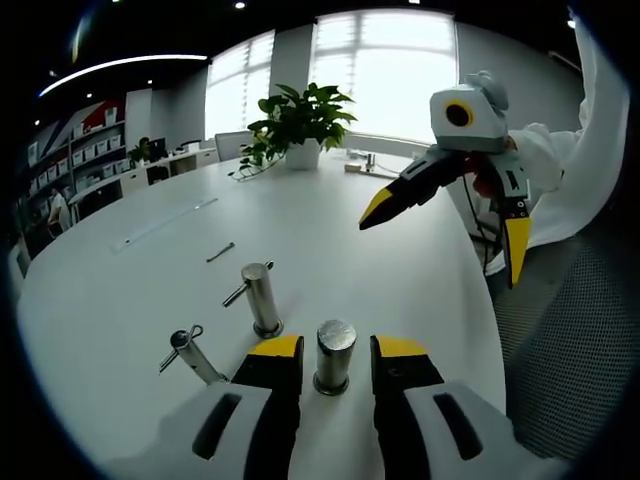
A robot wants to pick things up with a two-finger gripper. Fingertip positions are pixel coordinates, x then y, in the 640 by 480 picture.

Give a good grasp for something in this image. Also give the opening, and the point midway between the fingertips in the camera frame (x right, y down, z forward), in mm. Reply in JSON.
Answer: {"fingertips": [[298, 370], [369, 365]], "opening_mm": 42, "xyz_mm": [1, 73, 109]}

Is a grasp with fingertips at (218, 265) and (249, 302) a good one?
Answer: No

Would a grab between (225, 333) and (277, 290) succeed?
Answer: Yes

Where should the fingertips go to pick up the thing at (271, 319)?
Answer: [[233, 307], [282, 299]]

